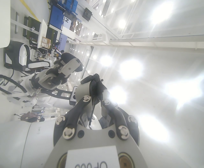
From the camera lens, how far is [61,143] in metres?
0.056

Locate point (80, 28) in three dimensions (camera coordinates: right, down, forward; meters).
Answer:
(-1.521, -4.814, 6.263)

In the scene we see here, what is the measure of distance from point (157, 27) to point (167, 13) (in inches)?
17.98

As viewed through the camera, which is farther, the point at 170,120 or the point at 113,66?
the point at 113,66

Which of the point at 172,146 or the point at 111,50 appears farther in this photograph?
the point at 111,50

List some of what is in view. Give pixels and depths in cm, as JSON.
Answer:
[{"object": "strap", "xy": [94, 103], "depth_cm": 11.8}]

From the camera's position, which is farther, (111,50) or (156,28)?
(111,50)

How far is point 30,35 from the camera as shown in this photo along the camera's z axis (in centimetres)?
206.9

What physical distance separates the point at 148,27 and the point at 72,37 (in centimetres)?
525.6

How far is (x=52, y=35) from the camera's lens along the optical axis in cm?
244.2

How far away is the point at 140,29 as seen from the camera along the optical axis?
134.74 inches

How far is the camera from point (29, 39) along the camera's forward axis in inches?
83.65

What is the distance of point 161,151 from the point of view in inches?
90.75

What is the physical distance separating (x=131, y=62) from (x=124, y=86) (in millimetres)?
1299

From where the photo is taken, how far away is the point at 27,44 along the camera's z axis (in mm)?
2451

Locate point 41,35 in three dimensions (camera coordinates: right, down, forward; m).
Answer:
(-1.253, -1.063, 1.577)

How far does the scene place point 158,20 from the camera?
9.299ft

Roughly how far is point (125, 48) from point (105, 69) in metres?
1.720
